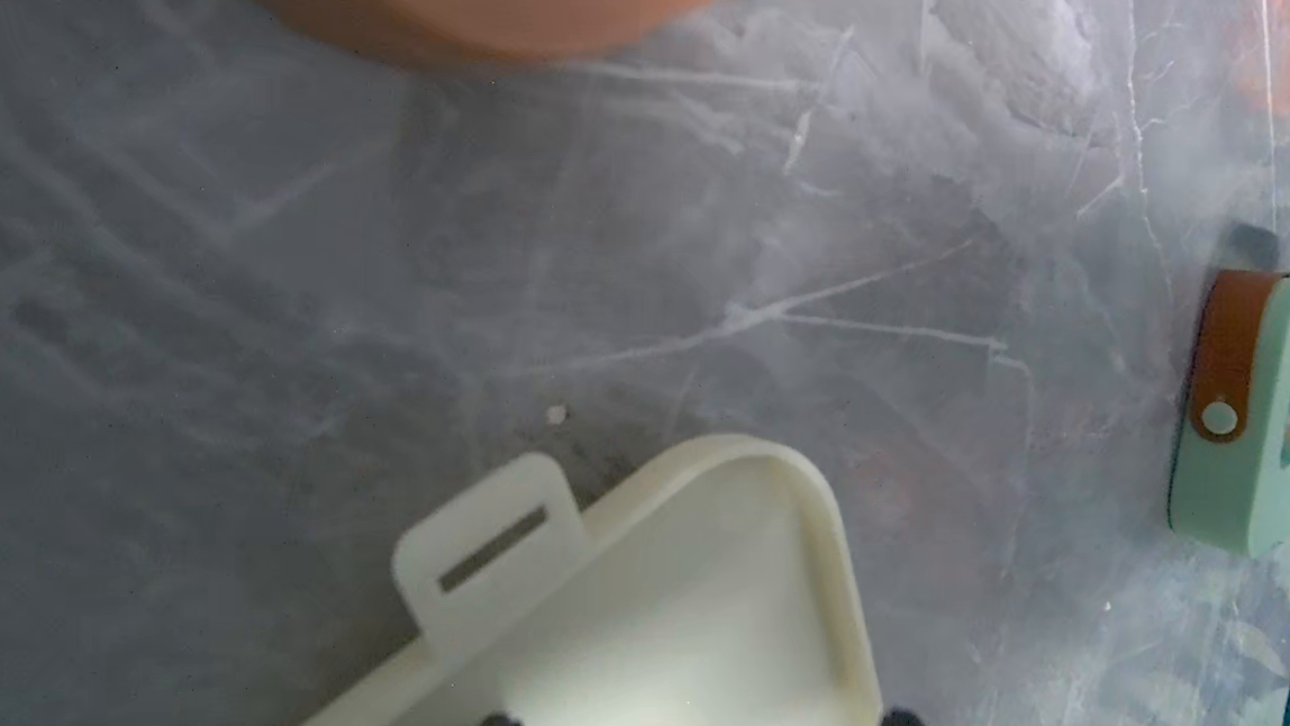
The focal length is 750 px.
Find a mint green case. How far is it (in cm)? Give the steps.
Position in the image: (1238, 486)
Endpoints: (1227, 549), (1281, 278)
Apparent size = √((1281 - 1227)² + (549 - 278)²) = 276 px
Actual size ≈ 10.1 cm
Depth = focal length · actual size / apparent size = 750 · 10.1 / 276 = 27.4 cm
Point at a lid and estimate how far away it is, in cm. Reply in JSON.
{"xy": [654, 626], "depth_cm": 12.8}
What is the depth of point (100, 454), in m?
0.074
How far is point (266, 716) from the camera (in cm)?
8.8
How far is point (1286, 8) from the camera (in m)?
0.304
